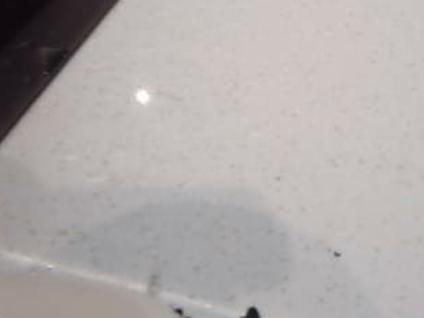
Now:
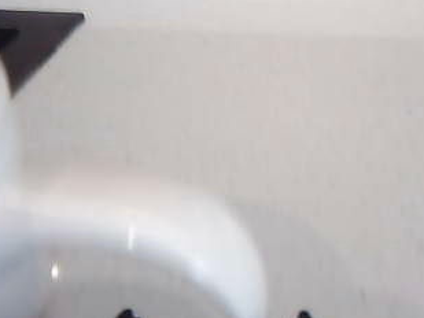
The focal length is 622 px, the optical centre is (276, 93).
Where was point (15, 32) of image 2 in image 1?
out of view
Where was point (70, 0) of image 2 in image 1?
out of view
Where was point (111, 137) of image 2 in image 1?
[221, 54]
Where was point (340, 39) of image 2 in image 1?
out of view
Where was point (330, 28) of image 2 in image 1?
out of view
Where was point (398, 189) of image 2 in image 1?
out of view
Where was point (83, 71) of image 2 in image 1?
out of view
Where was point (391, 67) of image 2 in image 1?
out of view
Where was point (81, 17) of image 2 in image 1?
out of view
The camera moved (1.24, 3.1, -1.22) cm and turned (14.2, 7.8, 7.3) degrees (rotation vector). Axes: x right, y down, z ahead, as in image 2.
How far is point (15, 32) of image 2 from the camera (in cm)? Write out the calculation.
Match in image 1: out of view, so can't triangulate
Depth: about 32.6 cm
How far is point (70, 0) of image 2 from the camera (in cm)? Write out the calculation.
Match in image 1: out of view, so can't triangulate
Depth: about 37.2 cm
